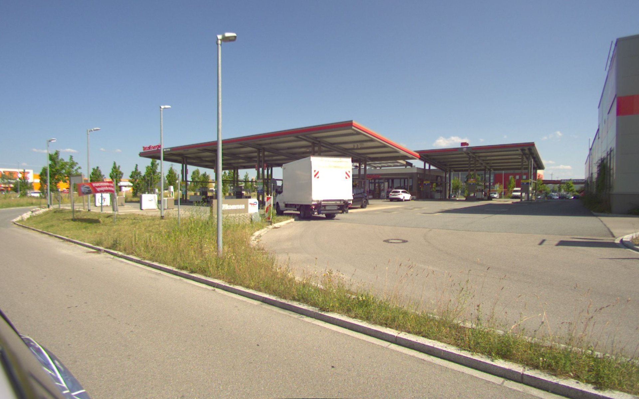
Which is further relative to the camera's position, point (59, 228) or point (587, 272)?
point (59, 228)

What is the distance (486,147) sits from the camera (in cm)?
3927

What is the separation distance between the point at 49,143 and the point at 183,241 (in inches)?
942

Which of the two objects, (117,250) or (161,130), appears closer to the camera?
(117,250)

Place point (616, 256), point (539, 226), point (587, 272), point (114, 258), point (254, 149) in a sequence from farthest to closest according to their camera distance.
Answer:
point (254, 149) → point (539, 226) → point (114, 258) → point (616, 256) → point (587, 272)

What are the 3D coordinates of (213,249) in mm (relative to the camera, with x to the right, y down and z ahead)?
(-2453, 1198, 8026)

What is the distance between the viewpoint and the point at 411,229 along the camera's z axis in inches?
533

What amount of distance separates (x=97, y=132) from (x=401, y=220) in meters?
18.9

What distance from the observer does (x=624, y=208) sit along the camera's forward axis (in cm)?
1757

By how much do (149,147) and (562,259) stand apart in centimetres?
4286

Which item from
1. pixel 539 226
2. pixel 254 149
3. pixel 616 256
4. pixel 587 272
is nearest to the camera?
pixel 587 272

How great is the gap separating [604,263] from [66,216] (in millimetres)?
25762

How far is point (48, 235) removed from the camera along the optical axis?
1516 centimetres

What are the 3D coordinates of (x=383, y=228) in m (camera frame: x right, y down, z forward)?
(2.91, 1.25, 13.96)

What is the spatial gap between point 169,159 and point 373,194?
29461mm

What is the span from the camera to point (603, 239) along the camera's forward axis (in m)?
9.71

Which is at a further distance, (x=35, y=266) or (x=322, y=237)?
(x=322, y=237)

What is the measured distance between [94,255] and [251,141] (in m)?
20.9

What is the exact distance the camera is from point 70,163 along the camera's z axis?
47032 mm

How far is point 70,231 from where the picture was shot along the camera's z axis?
15.8 metres

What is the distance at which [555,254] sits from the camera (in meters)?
7.89

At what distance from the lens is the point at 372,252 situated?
29.9 ft

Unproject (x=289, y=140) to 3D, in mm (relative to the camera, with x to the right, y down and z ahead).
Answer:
(-2190, -5010, 29417)
